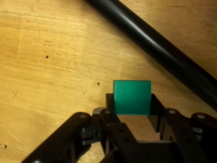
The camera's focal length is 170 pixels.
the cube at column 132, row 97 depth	5.7 inches.
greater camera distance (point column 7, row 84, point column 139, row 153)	Point column 7, row 84.
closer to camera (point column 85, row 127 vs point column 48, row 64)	Point column 85, row 127.
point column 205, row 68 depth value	9.0 inches.
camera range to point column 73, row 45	9.7 inches.
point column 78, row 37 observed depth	9.6 inches.
